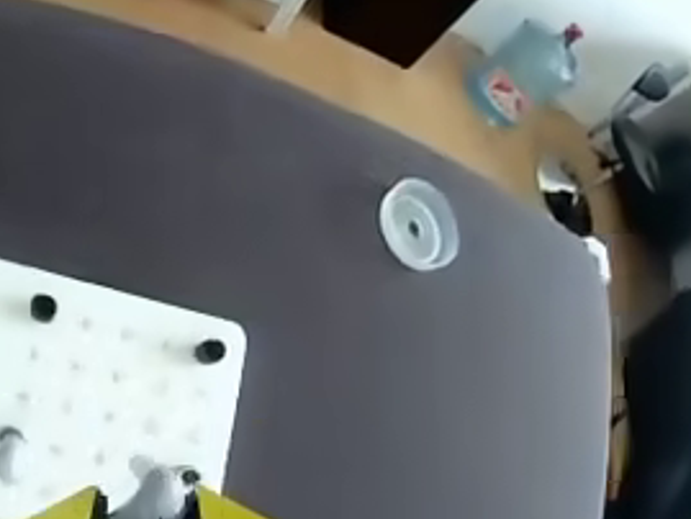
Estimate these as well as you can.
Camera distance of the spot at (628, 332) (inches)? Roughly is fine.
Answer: The depth is 80 inches.
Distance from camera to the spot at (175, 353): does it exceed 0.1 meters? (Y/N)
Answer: Y.
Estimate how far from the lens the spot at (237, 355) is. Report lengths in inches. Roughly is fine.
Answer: I'd estimate 10 inches.
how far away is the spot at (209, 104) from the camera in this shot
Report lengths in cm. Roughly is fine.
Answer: It's about 31 centimeters away.
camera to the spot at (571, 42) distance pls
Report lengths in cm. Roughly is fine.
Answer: Approximately 161 centimeters.
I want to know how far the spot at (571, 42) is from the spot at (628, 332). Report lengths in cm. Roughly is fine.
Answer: Roughly 112 centimeters in a straight line.
